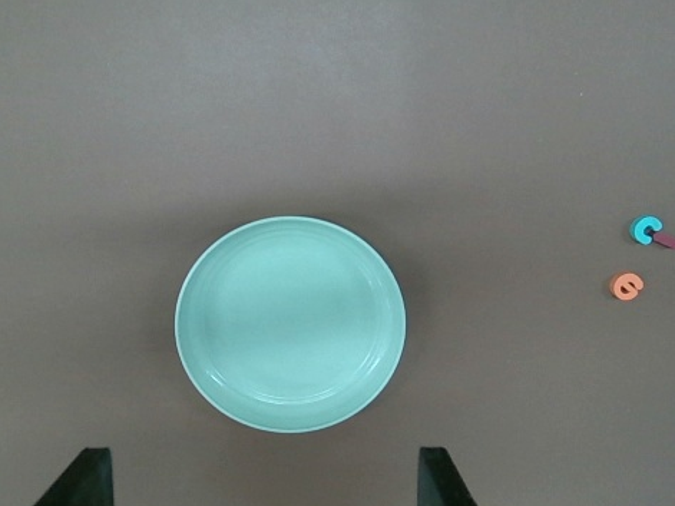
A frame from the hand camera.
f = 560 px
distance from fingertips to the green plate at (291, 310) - 0.328 metres
